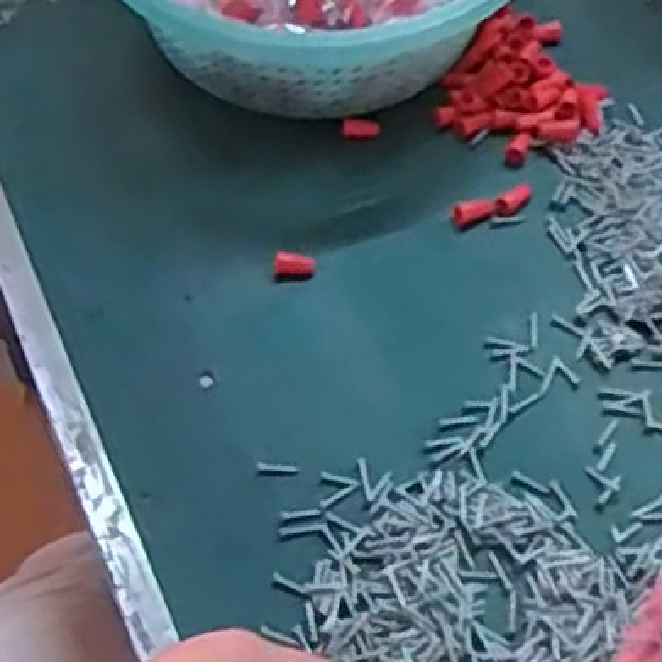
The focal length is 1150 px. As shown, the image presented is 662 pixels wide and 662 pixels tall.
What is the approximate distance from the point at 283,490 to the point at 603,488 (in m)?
0.16

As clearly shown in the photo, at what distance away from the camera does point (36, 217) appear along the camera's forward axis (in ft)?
2.11

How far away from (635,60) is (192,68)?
28.9cm

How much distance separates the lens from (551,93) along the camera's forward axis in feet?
2.29

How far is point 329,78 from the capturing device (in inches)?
25.08

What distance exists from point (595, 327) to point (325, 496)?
175 millimetres

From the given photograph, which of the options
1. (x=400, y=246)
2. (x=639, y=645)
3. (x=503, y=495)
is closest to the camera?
(x=639, y=645)

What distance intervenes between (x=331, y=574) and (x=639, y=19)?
16.93 inches

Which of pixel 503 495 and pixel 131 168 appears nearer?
pixel 503 495

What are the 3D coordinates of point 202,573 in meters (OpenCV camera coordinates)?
(-0.063, 0.117, 0.560)

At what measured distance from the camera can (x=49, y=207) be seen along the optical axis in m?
0.65

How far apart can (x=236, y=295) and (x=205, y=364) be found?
0.153ft

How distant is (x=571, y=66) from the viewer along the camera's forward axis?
28.91 inches

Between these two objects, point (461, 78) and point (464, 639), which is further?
point (461, 78)

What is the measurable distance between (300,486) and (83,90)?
28.6 cm

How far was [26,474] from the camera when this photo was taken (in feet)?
4.70

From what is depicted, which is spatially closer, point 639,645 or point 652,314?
point 639,645

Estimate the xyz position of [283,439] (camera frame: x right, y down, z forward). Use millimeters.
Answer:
(-25, 55, 590)

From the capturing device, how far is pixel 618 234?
25.79 inches

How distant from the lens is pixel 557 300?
63.5cm

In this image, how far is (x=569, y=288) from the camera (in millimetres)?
640

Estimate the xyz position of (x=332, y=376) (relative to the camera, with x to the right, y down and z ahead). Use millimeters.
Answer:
(0, 24, 614)

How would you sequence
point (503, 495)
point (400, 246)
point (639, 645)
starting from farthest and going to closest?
point (400, 246), point (503, 495), point (639, 645)
